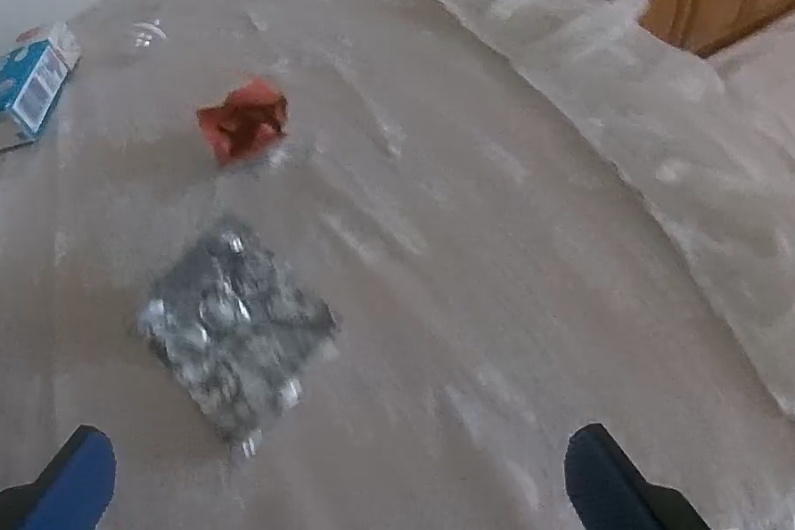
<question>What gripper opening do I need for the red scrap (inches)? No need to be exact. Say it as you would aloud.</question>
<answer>two inches</answer>
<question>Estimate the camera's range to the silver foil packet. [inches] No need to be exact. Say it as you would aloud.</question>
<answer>nine inches</answer>
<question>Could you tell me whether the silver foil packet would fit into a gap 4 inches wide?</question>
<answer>yes</answer>
